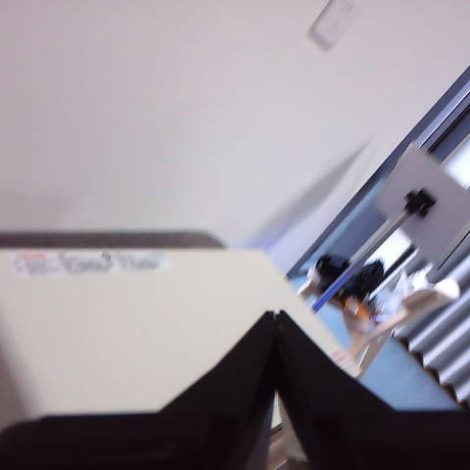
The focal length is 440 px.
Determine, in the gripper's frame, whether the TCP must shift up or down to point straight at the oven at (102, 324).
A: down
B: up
A
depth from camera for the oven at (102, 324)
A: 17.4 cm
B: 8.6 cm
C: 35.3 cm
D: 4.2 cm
C
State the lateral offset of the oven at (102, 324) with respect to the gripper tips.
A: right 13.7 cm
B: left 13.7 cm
B
